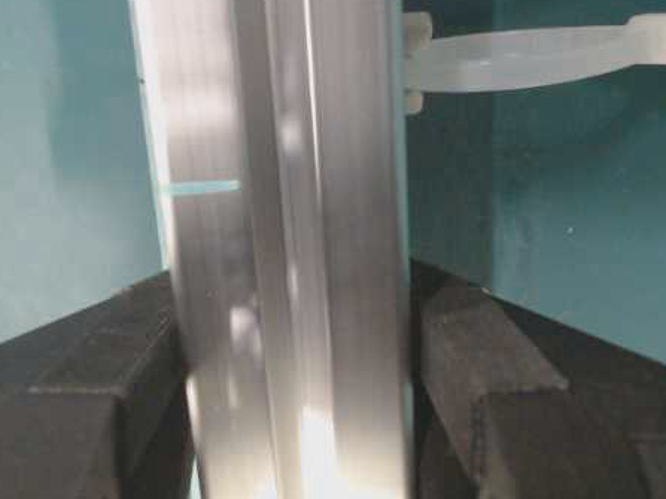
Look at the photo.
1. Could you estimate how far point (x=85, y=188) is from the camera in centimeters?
17.9 centimeters.
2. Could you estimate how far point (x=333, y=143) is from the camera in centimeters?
12.0 centimeters.
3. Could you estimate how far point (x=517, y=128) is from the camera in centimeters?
17.8 centimeters.
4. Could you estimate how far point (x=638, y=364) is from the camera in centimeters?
9.9 centimeters.
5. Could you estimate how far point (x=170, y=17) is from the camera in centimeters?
11.4 centimeters.
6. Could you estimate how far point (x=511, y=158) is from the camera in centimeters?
18.0 centimeters.
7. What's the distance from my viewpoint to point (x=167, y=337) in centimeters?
11.4 centimeters.
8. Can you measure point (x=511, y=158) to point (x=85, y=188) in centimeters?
7.9 centimeters.
